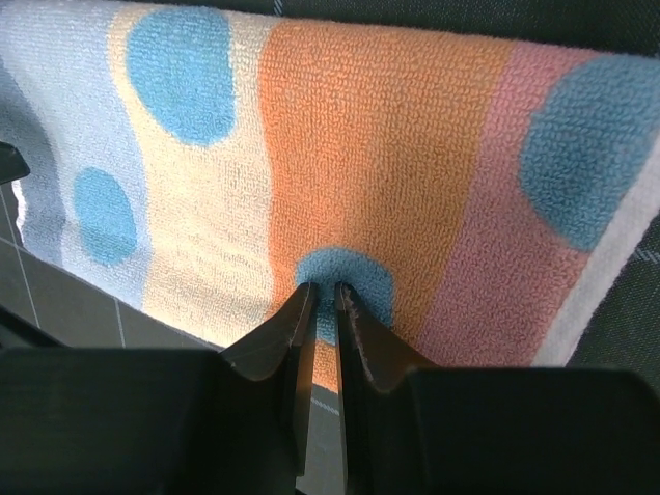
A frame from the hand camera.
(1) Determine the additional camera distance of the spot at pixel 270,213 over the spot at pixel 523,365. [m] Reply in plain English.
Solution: The difference in camera distance, the spot at pixel 270,213 minus the spot at pixel 523,365, is 0.026 m.
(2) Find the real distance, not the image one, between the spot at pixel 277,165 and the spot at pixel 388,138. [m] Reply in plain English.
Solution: The straight-line distance between the spot at pixel 277,165 and the spot at pixel 388,138 is 0.038 m.
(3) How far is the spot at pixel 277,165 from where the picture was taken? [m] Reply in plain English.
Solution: The camera sees the spot at pixel 277,165 at a depth of 0.127 m.
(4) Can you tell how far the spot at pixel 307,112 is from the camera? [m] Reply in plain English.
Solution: The depth of the spot at pixel 307,112 is 0.112 m.
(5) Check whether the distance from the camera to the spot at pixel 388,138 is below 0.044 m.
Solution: nope
